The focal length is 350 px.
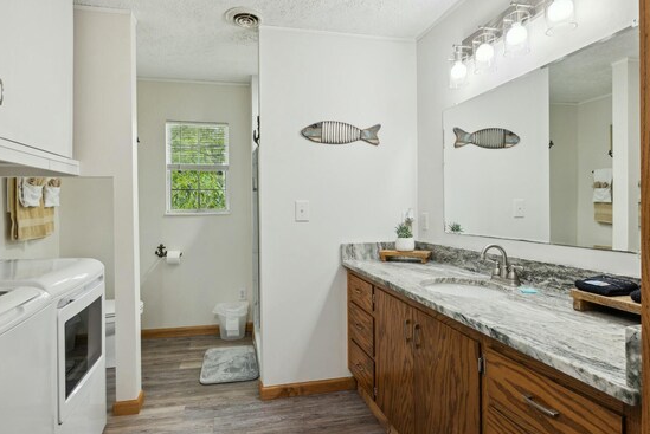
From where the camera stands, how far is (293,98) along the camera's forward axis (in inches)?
94.9

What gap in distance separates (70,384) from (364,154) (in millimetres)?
2127

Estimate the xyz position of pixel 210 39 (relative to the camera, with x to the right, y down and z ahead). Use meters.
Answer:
(-0.86, -1.33, 2.57)

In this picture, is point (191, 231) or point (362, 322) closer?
point (362, 322)

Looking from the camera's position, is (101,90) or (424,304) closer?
(424,304)

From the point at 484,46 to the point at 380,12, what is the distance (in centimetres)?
73

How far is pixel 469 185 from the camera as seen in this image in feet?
7.14

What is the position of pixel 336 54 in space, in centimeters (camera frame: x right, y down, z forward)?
(8, -116, 249)

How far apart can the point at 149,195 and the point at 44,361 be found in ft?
7.90

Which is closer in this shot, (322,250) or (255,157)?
(322,250)

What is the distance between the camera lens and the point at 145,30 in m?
2.39

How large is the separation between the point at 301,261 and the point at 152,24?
191cm

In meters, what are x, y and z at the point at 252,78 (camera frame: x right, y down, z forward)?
(-0.70, -1.34, 3.34)

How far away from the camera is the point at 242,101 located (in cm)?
362

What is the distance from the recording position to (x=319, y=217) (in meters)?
2.48

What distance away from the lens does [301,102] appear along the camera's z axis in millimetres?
2424

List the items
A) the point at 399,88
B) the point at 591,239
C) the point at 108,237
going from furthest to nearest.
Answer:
the point at 108,237, the point at 399,88, the point at 591,239

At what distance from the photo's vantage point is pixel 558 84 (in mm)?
1602

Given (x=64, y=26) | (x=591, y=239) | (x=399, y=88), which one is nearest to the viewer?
(x=591, y=239)

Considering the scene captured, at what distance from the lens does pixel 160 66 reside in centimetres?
307

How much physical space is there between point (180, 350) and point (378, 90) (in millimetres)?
2802

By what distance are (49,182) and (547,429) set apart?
343cm

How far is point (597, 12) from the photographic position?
4.66ft
